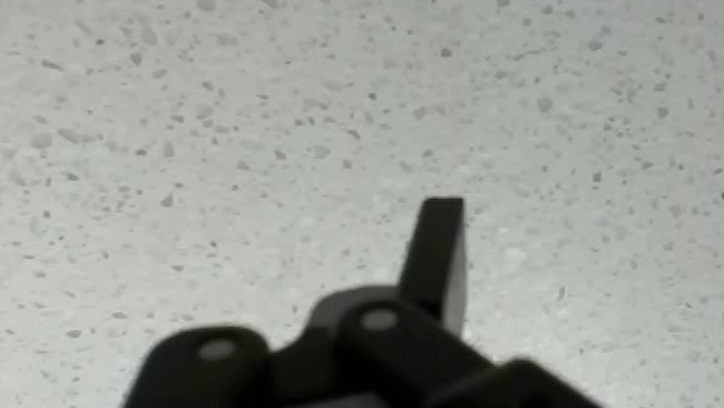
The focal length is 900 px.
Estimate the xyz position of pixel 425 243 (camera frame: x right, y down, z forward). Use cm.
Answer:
(1.0, 0.6, 14.4)

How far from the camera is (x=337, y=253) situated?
10.64 inches

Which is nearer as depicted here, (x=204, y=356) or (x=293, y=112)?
(x=204, y=356)

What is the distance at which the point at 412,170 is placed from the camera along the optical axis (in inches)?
10.18

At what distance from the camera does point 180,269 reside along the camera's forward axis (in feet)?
0.891

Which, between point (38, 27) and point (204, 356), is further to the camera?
point (38, 27)

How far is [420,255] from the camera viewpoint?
0.458 ft

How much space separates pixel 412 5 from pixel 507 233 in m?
0.076

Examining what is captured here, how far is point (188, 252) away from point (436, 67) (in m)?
0.088

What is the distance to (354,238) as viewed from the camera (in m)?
0.268

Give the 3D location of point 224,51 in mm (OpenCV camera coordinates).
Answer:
(-35, -40, 242)

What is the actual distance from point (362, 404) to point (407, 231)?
0.156m

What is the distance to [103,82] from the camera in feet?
0.807

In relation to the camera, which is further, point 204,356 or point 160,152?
point 160,152

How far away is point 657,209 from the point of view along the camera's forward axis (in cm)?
26.6

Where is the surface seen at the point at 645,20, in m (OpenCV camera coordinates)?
(0.078, -0.051, 0.239)

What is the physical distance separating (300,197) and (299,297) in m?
0.033

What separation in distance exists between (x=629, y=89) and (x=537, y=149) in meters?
0.032

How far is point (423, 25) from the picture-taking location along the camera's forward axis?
239 mm

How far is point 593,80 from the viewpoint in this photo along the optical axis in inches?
9.71

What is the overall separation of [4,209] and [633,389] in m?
0.198
